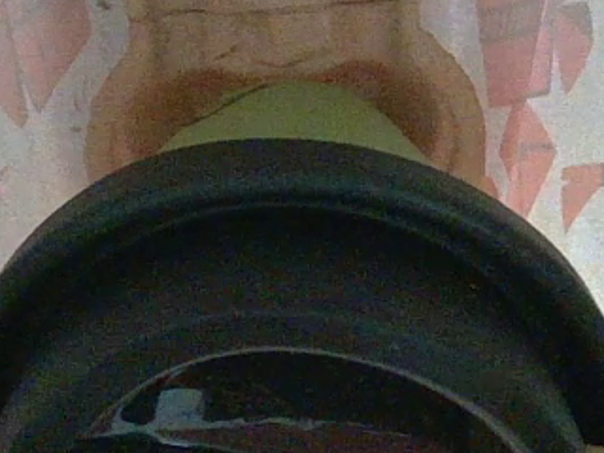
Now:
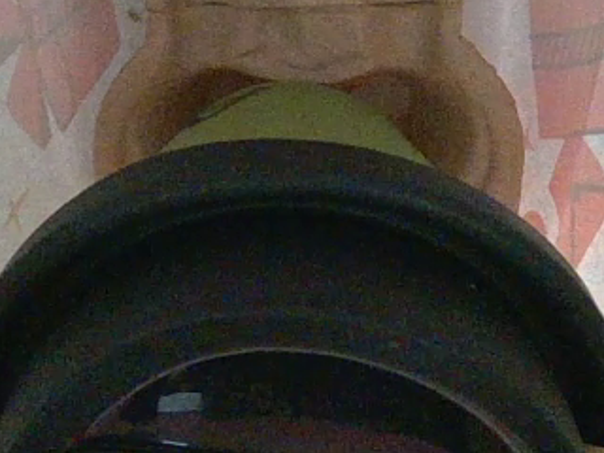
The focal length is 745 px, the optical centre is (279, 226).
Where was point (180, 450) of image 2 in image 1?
moved
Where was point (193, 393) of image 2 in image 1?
moved
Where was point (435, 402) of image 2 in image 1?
on the gripper
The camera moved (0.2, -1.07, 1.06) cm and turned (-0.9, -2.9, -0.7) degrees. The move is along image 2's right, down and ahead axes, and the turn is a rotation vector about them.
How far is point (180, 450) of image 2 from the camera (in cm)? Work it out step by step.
Same point in image 1: it moved, so can't triangulate
Depth by eye ≈ 7.5 cm
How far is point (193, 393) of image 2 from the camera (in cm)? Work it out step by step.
Same point in image 1: it moved, so can't triangulate
Depth by eye ≈ 7.3 cm
